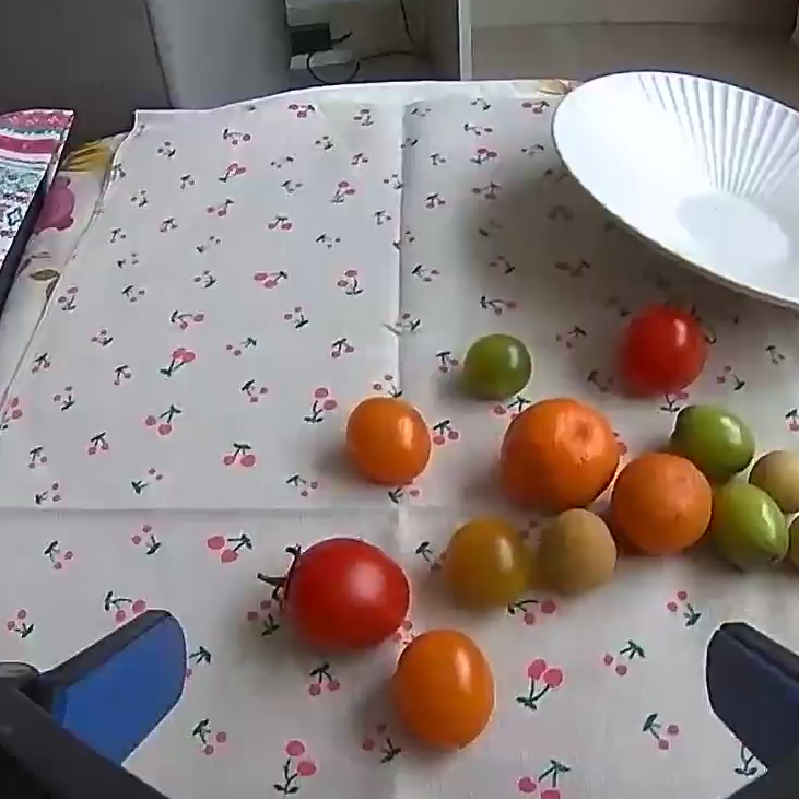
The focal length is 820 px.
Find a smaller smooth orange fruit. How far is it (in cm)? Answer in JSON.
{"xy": [662, 501], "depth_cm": 27.6}
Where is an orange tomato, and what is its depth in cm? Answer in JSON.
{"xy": [389, 436], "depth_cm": 30.3}
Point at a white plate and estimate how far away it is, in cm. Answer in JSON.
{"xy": [723, 175], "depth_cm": 42.5}
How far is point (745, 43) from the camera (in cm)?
130.0
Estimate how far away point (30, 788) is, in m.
0.071
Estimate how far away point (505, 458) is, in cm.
29.7
